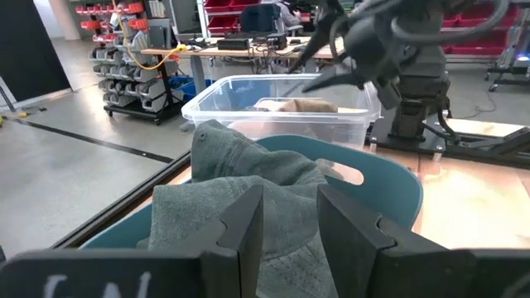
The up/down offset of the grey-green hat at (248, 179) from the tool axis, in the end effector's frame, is 24 millimeters down.
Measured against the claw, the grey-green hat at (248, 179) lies left.
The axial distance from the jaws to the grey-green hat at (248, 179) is 67 millimeters.
